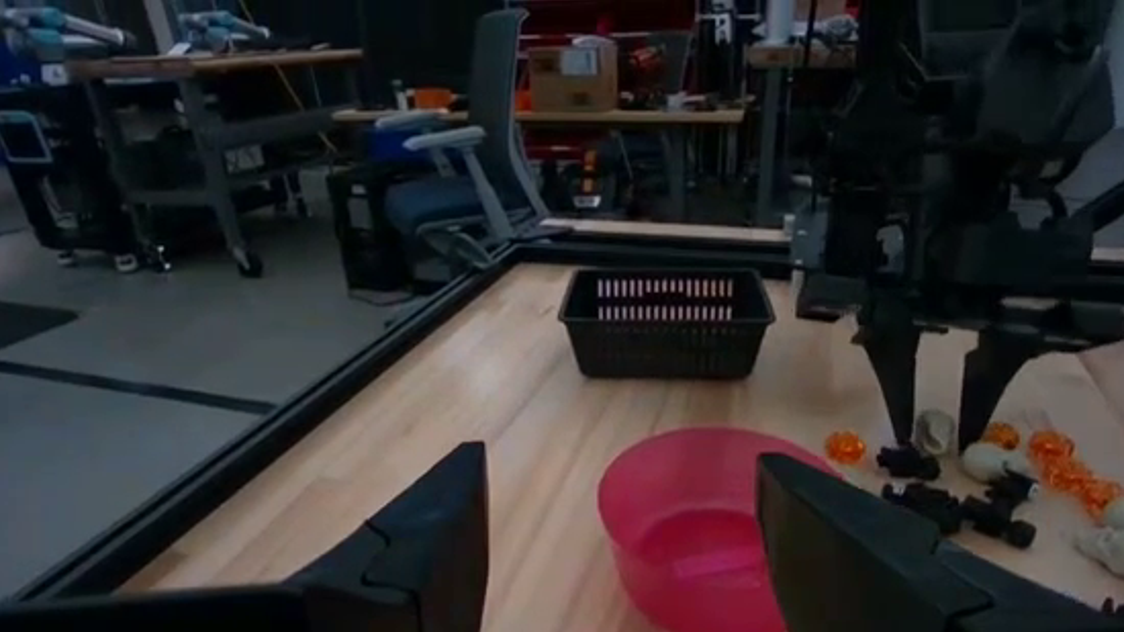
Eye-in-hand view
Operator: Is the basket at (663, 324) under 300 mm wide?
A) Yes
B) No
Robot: A) Yes
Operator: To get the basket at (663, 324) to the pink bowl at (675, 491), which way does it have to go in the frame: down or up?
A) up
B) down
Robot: B) down
